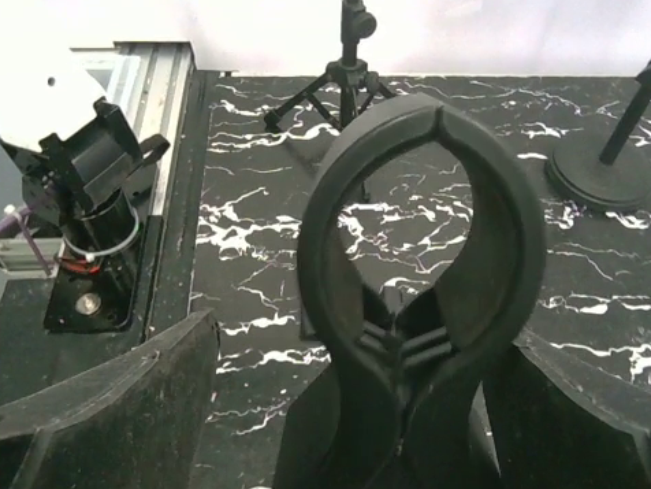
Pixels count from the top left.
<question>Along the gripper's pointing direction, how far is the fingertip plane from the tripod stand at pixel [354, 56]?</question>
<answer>Approximately 386 mm.</answer>
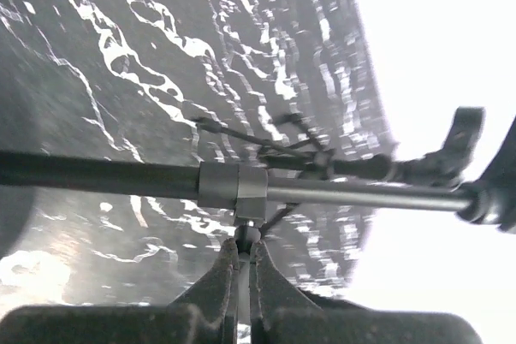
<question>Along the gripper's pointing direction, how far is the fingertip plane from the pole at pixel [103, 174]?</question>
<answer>Approximately 21 mm.</answer>
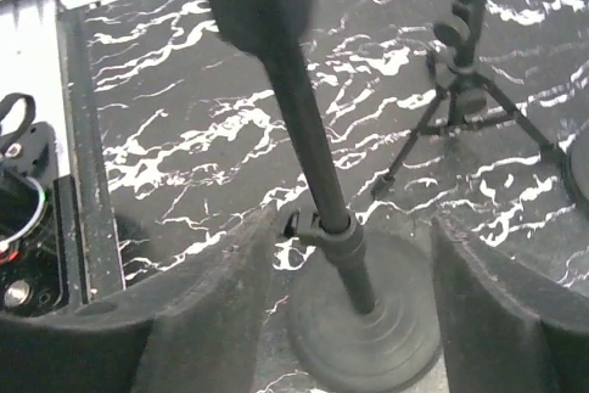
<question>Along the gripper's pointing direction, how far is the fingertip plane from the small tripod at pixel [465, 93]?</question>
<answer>Approximately 173 mm.</answer>
